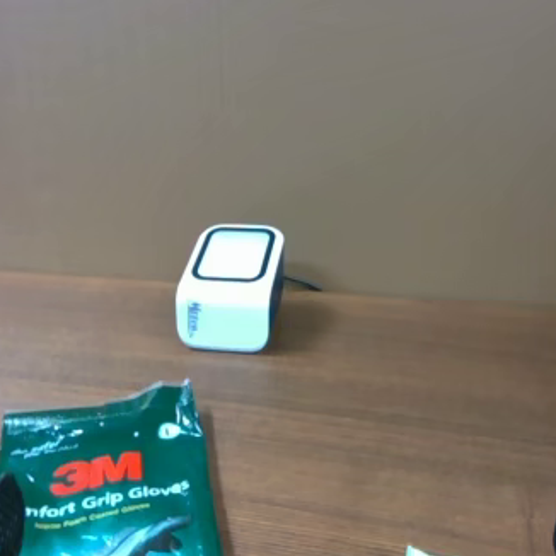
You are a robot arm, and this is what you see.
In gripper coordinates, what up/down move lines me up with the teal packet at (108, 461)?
down by 17.1 centimeters
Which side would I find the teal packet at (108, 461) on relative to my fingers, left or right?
left
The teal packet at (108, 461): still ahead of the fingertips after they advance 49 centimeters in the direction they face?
nope
